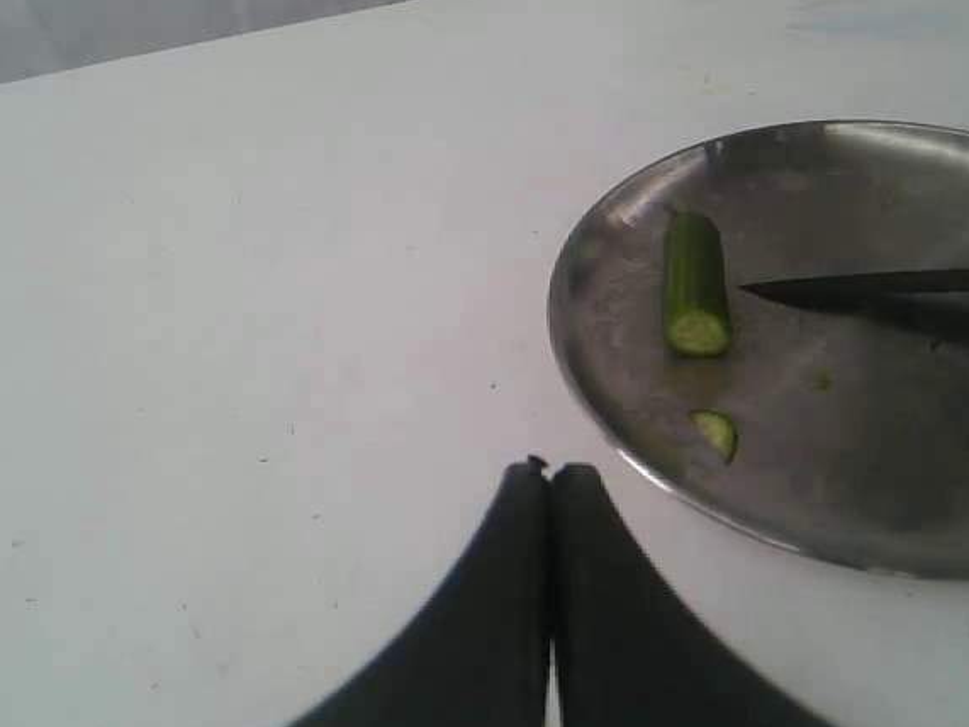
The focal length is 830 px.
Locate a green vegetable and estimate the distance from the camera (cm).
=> x=698, y=282, 33 cm
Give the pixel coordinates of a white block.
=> I can't spot any white block.
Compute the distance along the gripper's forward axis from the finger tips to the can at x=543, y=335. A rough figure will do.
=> The camera can't see the can from here.
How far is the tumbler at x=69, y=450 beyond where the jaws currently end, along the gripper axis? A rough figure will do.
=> I don't see any tumbler in this image.
